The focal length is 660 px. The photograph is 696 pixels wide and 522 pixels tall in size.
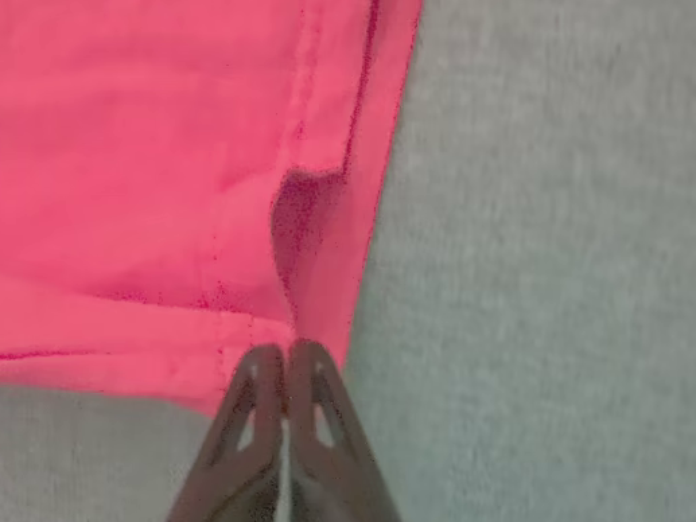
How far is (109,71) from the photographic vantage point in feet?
0.570

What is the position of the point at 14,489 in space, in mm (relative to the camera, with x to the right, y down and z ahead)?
(-96, 66, 178)

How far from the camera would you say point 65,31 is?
176 mm

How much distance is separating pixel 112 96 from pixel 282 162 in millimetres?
50

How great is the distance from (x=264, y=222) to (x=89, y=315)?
0.167 ft

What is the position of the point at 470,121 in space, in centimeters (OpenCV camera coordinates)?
(2.9, -3.4, 16.9)

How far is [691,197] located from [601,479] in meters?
0.070

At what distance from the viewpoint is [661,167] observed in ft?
0.543

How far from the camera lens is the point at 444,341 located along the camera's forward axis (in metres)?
0.166

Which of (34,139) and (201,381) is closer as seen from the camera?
(201,381)

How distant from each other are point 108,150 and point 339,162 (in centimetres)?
6.2

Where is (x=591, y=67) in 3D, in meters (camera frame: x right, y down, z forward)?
(0.057, -0.046, 0.168)

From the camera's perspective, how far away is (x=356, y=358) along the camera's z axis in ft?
0.551

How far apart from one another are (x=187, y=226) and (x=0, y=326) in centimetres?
5.6

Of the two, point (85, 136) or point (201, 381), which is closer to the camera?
point (201, 381)

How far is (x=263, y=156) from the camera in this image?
16.8 cm

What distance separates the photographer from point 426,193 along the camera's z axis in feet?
0.552

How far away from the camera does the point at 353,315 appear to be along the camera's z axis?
16.8 centimetres

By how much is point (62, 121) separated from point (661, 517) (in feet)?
0.595

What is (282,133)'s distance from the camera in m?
0.168
